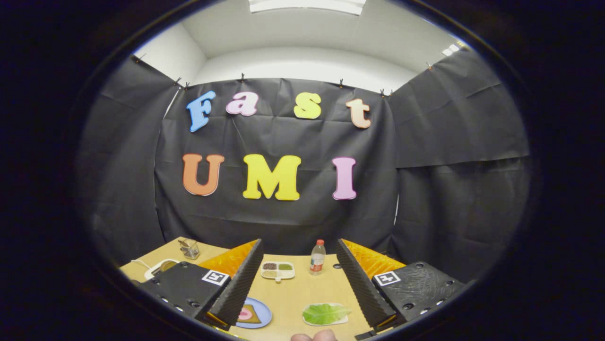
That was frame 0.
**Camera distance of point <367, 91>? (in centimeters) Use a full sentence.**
The camera is separated from point <367, 91> by 100.2 cm.

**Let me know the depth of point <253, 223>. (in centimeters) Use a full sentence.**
From where the picture was taken, point <253, 223> is about 86.4 cm away.

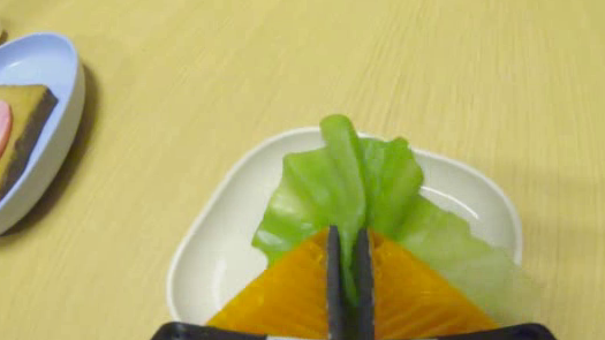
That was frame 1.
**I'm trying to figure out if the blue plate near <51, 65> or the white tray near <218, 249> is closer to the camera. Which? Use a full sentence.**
Between the blue plate near <51, 65> and the white tray near <218, 249>, the one that comes first in depth is the white tray.

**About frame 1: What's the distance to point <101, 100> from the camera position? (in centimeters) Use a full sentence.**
The camera depth at point <101, 100> is 25.0 cm.

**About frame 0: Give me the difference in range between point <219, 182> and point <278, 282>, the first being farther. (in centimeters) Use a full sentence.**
Along the depth axis, point <219, 182> lies beyond point <278, 282> by 37.8 cm.

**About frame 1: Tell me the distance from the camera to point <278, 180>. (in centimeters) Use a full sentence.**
In camera coordinates, point <278, 180> has a depth of 19.4 cm.

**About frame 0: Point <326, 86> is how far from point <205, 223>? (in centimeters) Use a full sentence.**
As the crow flies, point <205, 223> to point <326, 86> is 142.5 cm.

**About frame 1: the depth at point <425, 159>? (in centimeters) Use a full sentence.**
The depth of point <425, 159> is 17.6 cm.

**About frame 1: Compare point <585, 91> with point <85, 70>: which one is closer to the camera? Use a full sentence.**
Depth-wise, of point <585, 91> and point <85, 70>, the nearer is point <585, 91>.

